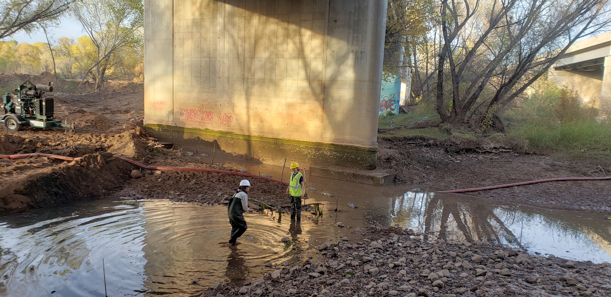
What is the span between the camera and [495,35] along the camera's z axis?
19.2 m

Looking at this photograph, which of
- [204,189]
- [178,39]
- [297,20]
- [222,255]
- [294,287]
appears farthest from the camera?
[178,39]

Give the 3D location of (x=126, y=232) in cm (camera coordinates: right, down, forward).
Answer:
(-367, 173, 734)

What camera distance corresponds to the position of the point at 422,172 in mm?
14398

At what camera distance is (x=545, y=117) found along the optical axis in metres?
18.7

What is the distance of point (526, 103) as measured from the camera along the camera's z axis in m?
20.6

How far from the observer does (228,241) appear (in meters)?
7.14

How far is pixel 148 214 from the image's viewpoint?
27.8 ft

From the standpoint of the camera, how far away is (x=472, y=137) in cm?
1698

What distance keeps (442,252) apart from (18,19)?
101 feet

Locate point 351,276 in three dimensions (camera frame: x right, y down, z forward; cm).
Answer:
(71, 199, 554)

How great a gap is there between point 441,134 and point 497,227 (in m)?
10.9

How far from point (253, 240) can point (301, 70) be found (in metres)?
8.44

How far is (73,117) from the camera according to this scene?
20.2 m

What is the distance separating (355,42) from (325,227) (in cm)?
748

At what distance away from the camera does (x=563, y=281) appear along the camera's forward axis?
17.9 feet

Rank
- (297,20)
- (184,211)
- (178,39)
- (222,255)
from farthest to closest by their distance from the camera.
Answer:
(178,39) > (297,20) > (184,211) > (222,255)

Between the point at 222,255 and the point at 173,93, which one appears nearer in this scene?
the point at 222,255

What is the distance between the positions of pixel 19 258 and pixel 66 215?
7.96ft

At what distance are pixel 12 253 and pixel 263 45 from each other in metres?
11.0

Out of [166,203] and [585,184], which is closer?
[166,203]

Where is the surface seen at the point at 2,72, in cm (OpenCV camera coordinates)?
(-3962, -998, 4669)

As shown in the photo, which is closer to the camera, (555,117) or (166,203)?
(166,203)
